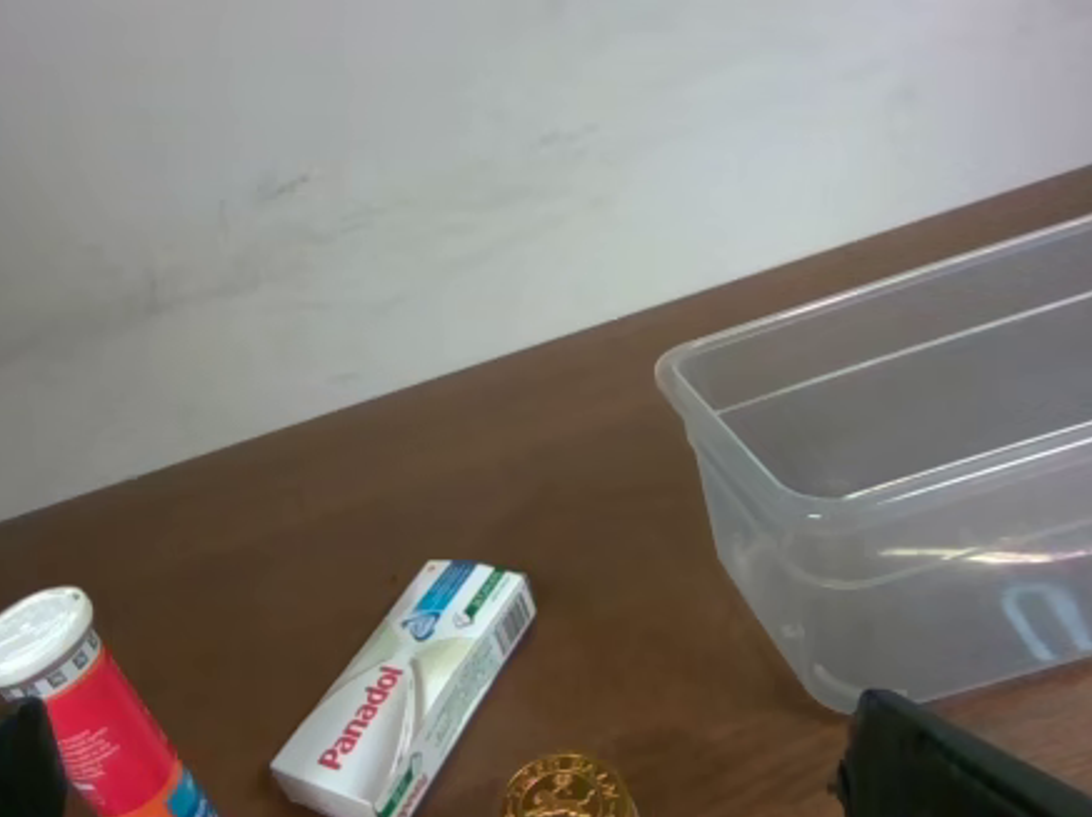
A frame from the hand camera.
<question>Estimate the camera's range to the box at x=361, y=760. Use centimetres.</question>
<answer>About 28.7 cm.</answer>
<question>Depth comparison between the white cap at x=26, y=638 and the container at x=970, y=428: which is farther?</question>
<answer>The container.</answer>
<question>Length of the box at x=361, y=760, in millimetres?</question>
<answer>About 118 mm.</answer>
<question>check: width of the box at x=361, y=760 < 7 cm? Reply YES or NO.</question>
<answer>YES.</answer>
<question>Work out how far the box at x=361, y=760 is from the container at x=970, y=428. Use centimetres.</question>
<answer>About 29.5 cm.</answer>
